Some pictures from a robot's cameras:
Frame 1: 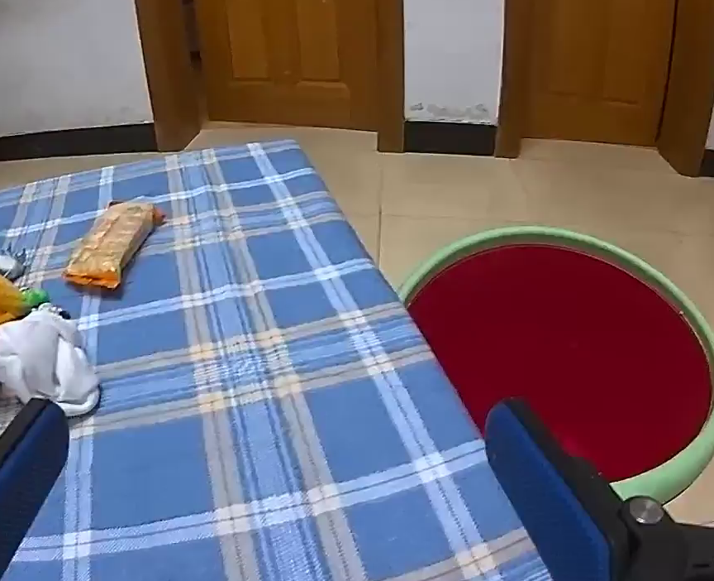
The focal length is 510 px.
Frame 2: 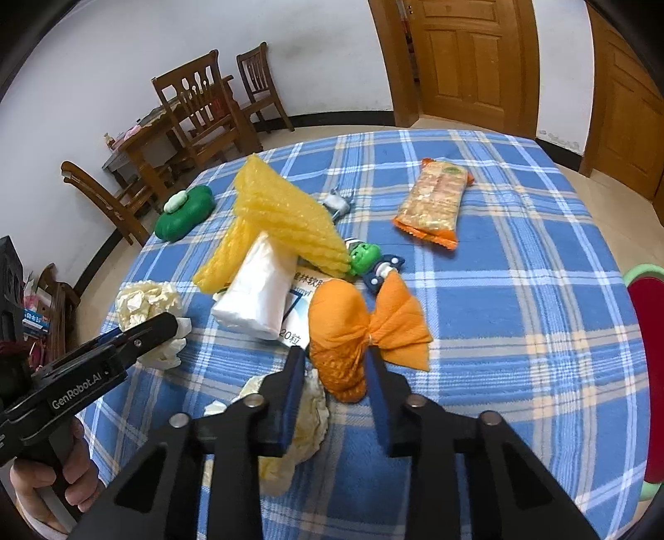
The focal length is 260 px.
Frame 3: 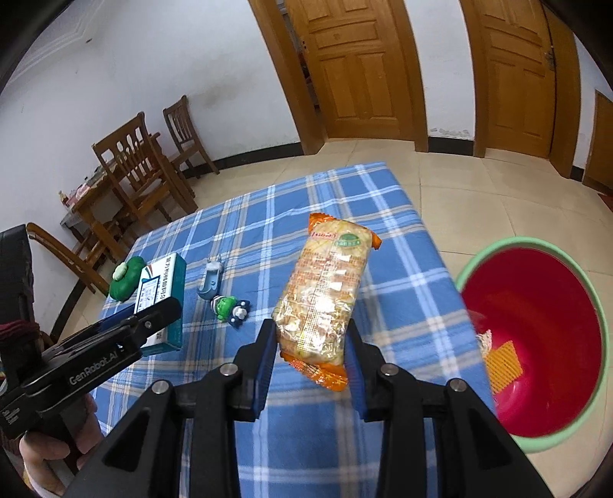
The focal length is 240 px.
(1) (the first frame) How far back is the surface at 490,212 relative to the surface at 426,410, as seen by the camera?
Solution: approx. 1.31 m
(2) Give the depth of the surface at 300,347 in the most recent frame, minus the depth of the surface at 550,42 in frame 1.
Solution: -1.69 m
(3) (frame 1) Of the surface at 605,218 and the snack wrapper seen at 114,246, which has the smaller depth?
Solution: the snack wrapper seen at 114,246
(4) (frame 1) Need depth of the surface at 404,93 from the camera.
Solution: approx. 1.76 m
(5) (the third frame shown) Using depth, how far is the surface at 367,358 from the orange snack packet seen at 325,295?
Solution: approx. 0.04 m
